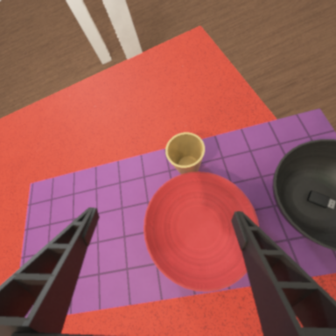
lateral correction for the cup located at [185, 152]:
Right 0.04 m.
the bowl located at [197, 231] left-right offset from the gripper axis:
Right 0.06 m.
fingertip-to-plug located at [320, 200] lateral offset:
Right 0.26 m.
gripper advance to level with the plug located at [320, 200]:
0.13 m.
